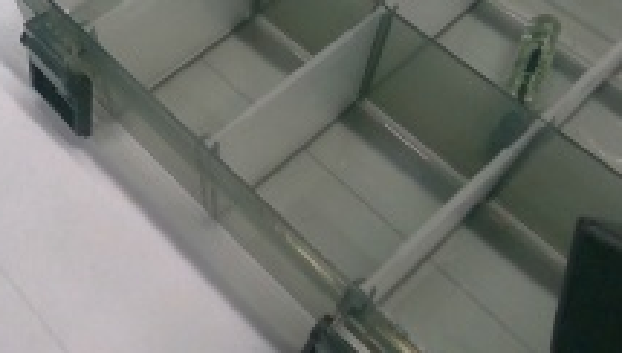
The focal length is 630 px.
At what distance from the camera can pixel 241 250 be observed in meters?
0.179

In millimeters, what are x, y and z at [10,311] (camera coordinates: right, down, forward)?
(-83, 37, 162)

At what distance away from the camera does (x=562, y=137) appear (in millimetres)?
157

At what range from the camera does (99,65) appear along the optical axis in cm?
16.1

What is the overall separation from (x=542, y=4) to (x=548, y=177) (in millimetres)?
89

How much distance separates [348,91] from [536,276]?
0.240 ft

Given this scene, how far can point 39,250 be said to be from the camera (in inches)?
6.74

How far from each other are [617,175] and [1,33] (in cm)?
19.0

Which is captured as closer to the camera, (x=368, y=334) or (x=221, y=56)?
(x=368, y=334)

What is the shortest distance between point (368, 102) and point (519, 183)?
0.051 metres

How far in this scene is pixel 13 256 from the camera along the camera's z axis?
0.555 feet

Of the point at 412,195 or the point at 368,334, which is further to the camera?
the point at 412,195

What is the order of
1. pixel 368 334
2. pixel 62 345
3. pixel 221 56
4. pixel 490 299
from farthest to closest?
pixel 221 56
pixel 490 299
pixel 62 345
pixel 368 334

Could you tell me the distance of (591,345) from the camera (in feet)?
0.307

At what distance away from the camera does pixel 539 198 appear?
177mm

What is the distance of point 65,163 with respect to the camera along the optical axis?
0.608 feet

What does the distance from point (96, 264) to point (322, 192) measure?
6.9cm

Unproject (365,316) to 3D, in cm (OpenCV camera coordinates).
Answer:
(1.1, 2.9, 13.2)

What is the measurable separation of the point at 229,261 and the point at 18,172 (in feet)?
0.235

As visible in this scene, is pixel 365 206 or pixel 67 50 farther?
pixel 365 206

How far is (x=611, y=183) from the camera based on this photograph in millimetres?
156

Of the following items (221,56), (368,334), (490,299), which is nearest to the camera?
(368,334)

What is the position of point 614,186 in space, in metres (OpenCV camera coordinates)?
(0.067, 0.003, 0.156)
